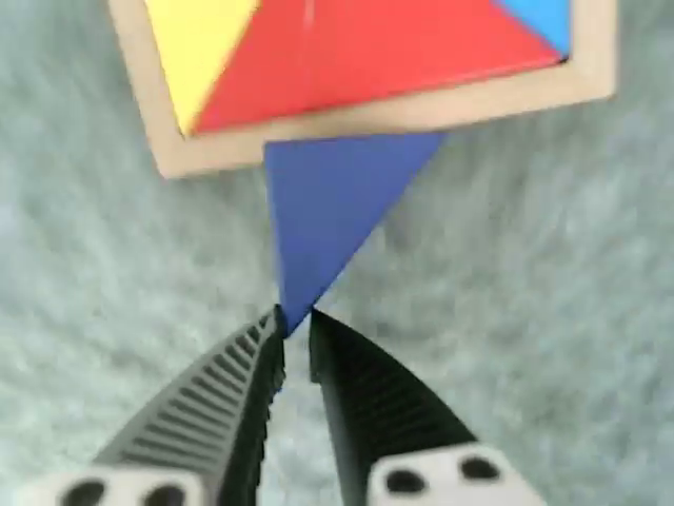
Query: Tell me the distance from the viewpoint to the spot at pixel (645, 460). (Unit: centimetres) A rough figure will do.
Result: Somewhere near 16 centimetres.
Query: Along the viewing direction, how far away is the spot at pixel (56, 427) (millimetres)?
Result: 181 millimetres or so.
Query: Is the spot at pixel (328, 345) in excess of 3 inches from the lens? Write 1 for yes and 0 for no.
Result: 1
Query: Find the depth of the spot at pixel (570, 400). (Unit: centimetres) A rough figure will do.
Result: About 16 centimetres from the camera.
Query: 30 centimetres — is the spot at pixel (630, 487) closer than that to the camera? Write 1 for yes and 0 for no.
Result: 1
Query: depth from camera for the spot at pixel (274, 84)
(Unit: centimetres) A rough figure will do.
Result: Around 12 centimetres.
